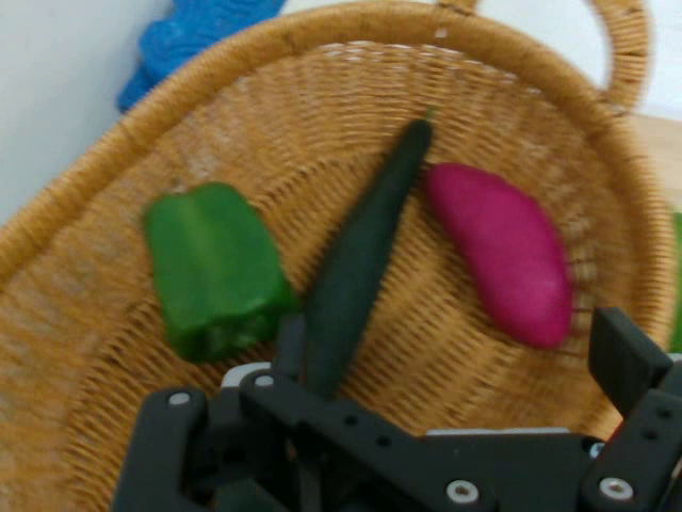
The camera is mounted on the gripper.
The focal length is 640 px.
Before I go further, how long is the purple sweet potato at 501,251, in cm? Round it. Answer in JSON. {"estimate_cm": 10}
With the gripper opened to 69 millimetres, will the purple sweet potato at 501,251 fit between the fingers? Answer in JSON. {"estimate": true}
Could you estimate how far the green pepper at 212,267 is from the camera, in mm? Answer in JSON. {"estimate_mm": 290}
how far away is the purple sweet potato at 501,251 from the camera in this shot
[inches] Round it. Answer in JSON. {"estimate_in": 12}
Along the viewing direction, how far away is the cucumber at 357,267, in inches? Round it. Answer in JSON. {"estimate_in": 12}
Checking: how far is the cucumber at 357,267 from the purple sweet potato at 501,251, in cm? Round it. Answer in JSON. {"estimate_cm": 7}
